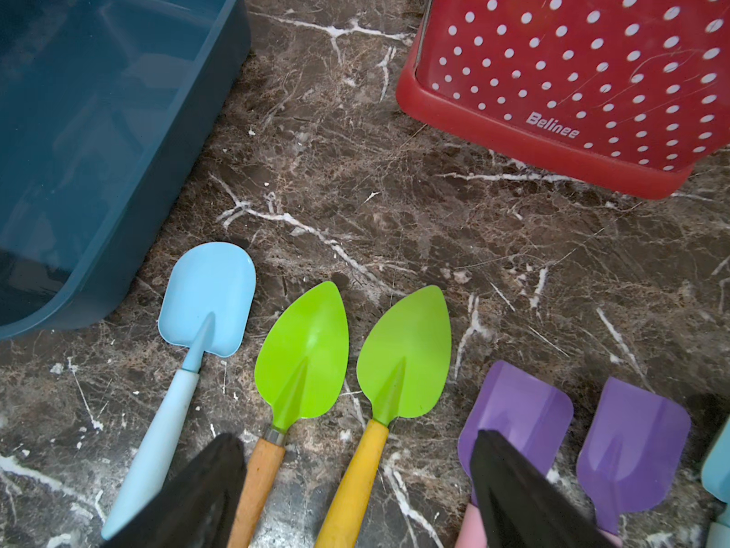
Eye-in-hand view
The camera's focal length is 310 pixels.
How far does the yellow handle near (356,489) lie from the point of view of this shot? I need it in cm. approximately 21.5 cm
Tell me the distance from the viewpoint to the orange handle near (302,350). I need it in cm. approximately 25.5 cm
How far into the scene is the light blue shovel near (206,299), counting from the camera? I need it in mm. approximately 260 mm
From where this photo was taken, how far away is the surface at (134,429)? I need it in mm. approximately 238 mm
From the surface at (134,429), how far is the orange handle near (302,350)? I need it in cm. approximately 14.2 cm
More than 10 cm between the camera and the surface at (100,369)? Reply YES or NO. YES
